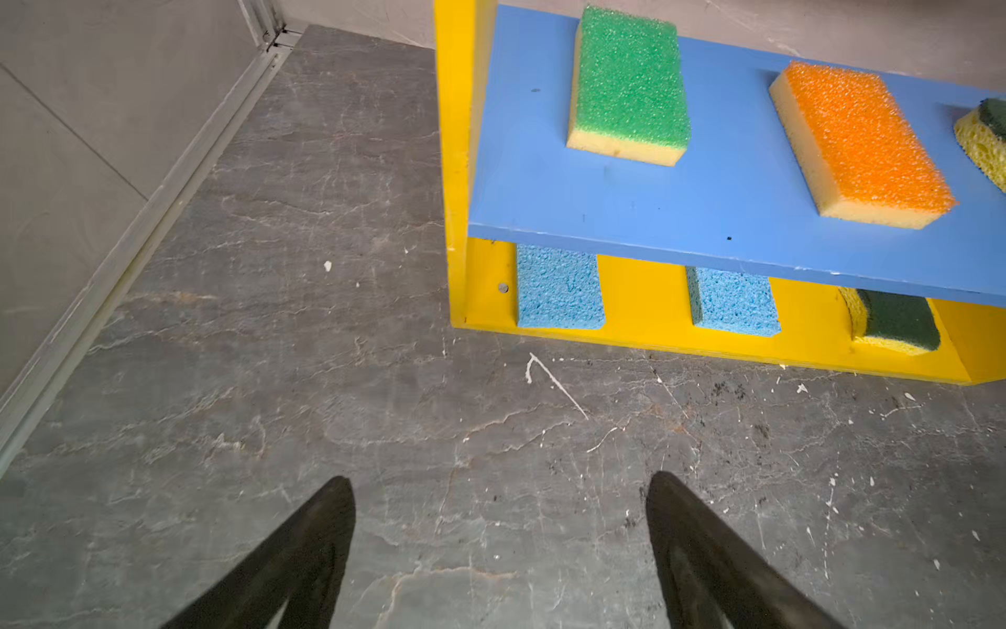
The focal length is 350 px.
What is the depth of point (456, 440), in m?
0.276
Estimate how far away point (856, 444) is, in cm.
30.9
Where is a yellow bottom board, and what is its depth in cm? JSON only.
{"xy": [644, 289], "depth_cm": 33.9}
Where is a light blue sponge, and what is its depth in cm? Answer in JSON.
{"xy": [557, 276], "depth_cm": 31.4}
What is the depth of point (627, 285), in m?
0.339
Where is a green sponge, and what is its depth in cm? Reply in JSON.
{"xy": [892, 320], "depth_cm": 32.6}
